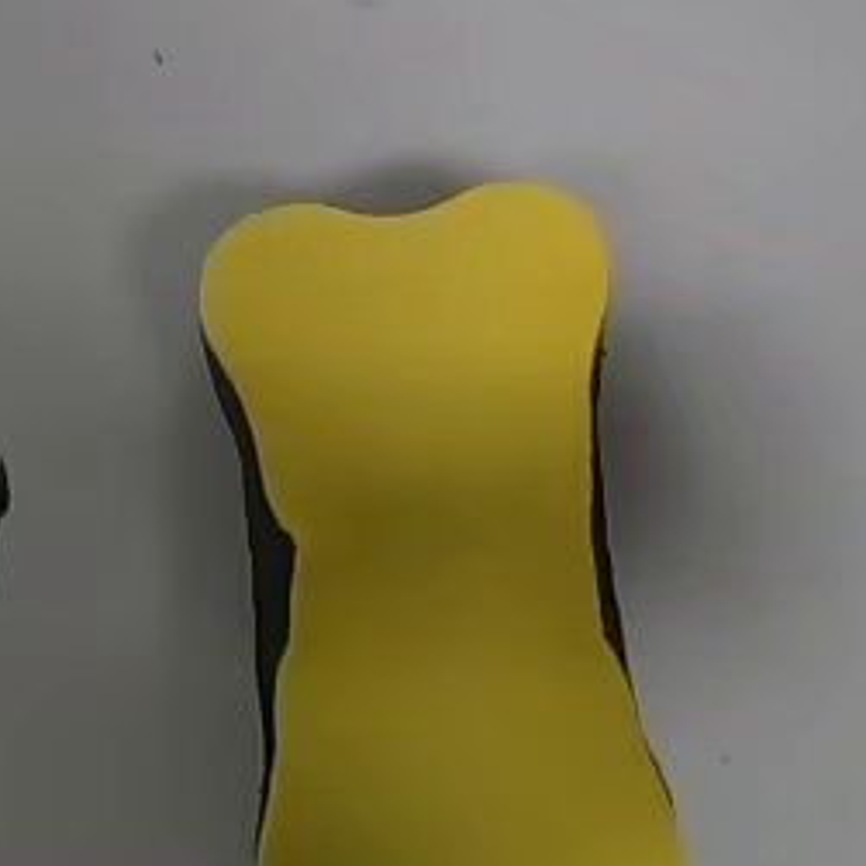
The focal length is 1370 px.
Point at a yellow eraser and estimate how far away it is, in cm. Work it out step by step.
Location: (439, 591)
Opposite edges: (260, 618), (610, 582)
Size in the image = sqrt((610 - 260)^2 + (618 - 582)^2) = 352 px
Real size ≈ 3.0 cm
Depth = focal length * real size / size in the image = 1370 * 3.0 / 352 = 11.7 cm
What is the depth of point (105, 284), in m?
0.135
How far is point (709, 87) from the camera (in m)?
0.141
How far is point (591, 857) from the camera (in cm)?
10.7
